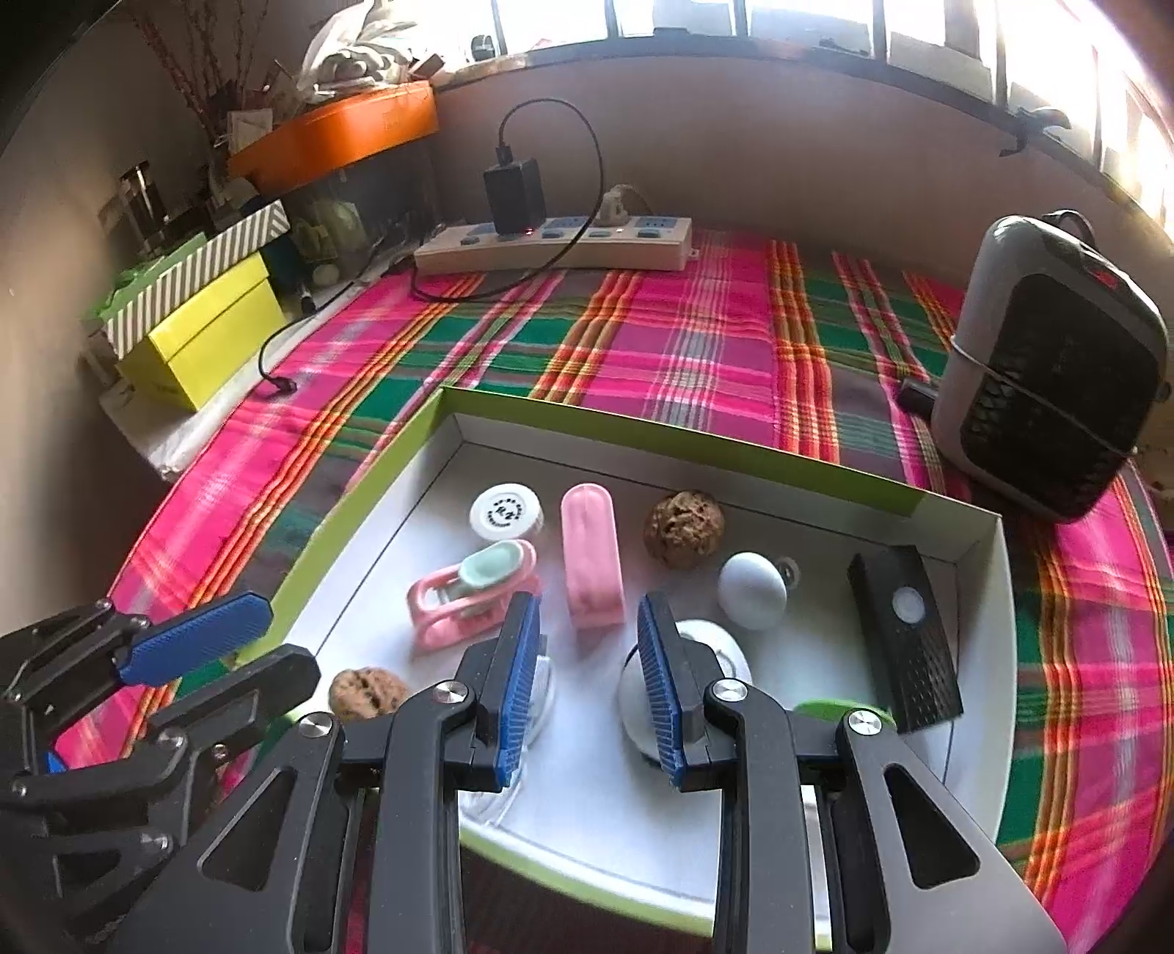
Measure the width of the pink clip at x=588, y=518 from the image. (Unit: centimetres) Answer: Looks like 1.7 centimetres.
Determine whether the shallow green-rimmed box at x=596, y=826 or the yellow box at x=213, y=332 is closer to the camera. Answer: I'd say the shallow green-rimmed box.
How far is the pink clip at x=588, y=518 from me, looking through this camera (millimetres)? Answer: About 150 millimetres from the camera.
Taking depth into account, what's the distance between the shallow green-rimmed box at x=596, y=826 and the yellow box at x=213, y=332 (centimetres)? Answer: I'd say 47.6 centimetres.
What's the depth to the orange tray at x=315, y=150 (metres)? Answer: 0.297 metres.
